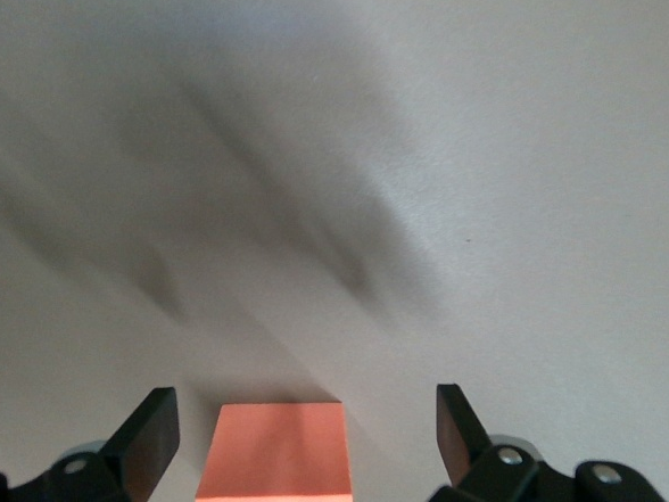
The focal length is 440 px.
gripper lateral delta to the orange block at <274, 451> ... left by 1.6 cm
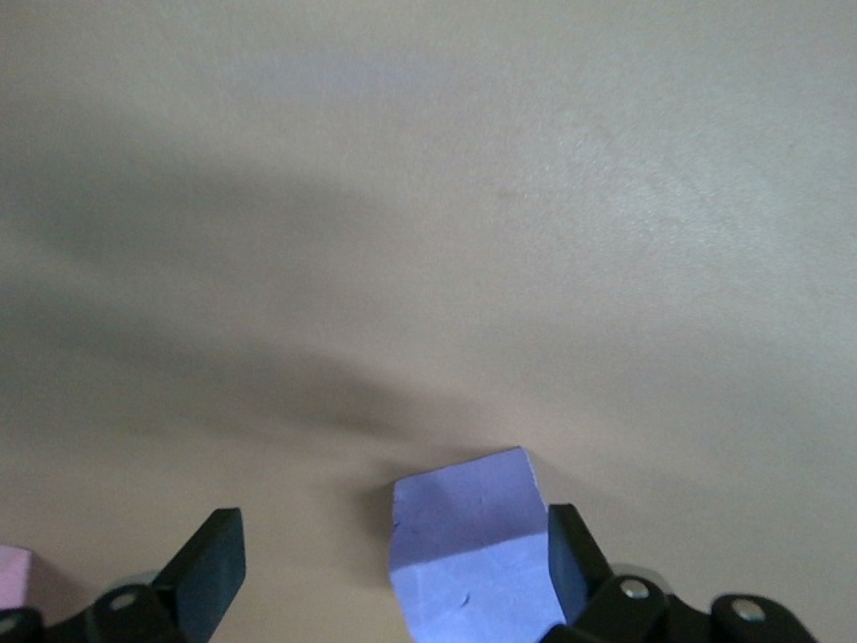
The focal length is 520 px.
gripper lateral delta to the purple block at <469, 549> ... right by 2.4 cm
